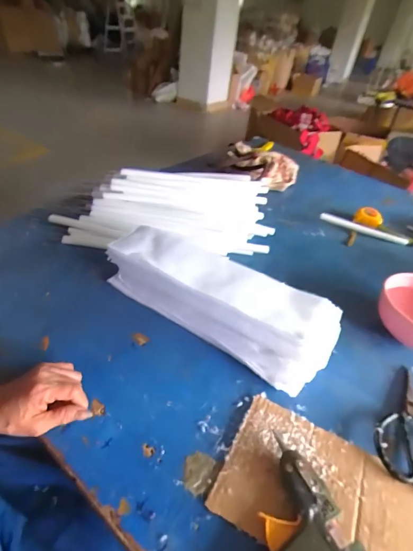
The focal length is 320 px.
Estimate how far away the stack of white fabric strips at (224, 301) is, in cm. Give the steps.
Edge pixels: (109, 247), (330, 358)
True size ≈ 39.3 cm
Size in the image = √((330 − 109)² + (358 − 247)²) = 247 px
Depth = focal length × true size ÷ size in the image = 320 × 39.3 ÷ 247 = 50.9 cm
